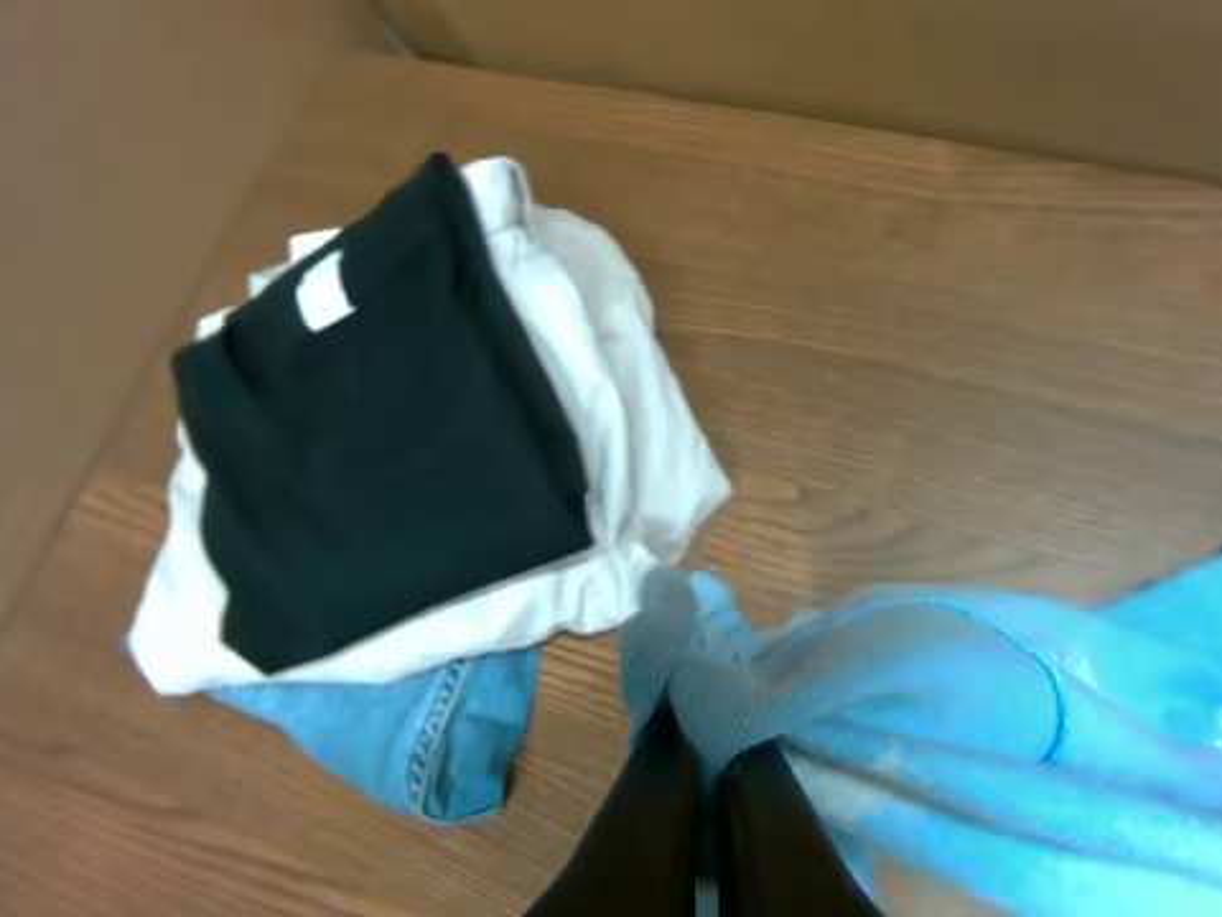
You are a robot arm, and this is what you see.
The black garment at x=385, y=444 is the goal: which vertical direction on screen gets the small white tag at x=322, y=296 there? down
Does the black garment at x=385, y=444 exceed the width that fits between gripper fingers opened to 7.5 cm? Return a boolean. true
